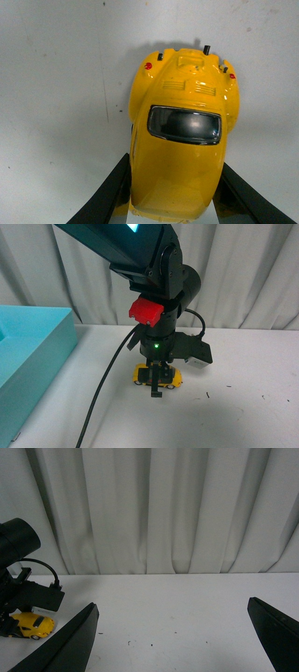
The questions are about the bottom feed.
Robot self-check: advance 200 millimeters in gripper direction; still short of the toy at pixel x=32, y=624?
No

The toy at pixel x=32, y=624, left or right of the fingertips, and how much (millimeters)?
Left 230 millimeters

